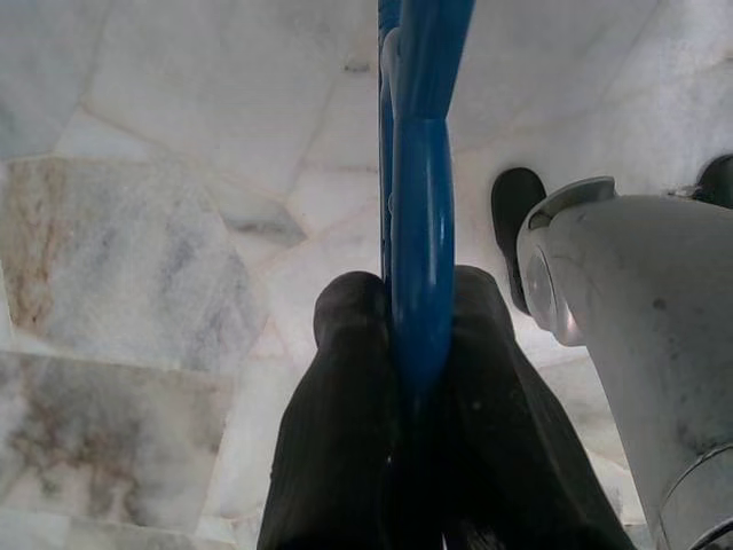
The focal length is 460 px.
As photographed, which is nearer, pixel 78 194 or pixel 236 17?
pixel 236 17

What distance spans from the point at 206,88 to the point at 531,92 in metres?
0.419

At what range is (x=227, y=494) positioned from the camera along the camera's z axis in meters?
0.767

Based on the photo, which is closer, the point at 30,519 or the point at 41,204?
the point at 41,204

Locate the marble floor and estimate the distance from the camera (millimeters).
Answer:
(149,229), 666 millimeters

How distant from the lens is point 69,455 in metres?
0.789

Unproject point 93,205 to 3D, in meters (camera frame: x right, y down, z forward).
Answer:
(-0.403, -0.102, 0.667)

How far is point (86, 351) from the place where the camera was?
73.1cm

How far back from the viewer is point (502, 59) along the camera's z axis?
1.828ft

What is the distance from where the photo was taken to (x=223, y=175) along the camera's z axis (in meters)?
0.633

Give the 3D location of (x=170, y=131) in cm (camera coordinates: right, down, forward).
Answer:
(-27.2, -19.8, 62.6)

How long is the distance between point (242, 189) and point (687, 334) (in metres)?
0.581

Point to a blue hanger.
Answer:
(422, 229)

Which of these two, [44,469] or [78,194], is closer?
[78,194]

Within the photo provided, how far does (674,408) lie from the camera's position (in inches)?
5.35

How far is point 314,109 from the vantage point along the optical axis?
1.955ft

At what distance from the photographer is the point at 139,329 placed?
0.709 meters

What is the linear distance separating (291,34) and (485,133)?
27.4 cm

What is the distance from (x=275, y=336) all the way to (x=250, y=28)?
1.371 ft
